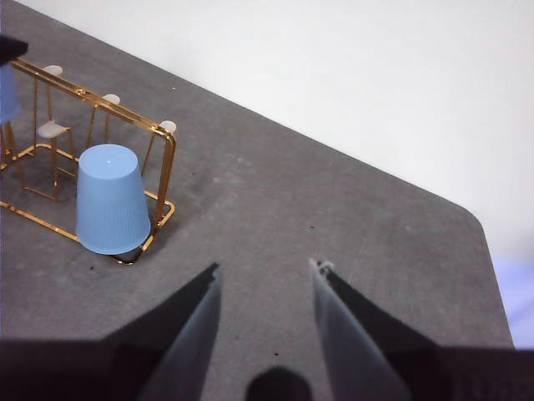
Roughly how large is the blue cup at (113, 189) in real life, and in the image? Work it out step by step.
Physical size ≈ 12.6 cm
Edges: (113, 144), (113, 254)
Size in the image = 254 − 144 = 110 px
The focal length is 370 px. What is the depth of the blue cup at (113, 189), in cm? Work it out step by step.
Depth = focal length × physical size / size in the image = 370 × 12.6 / 110 = 42.4 cm
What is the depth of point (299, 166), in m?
0.76
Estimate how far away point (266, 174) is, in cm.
70.8
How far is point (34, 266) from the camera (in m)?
0.43
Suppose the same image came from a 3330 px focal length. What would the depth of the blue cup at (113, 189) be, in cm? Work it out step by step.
Depth = focal length × physical size / size in the image = 3330 × 12.6 / 110 = 381.4 cm
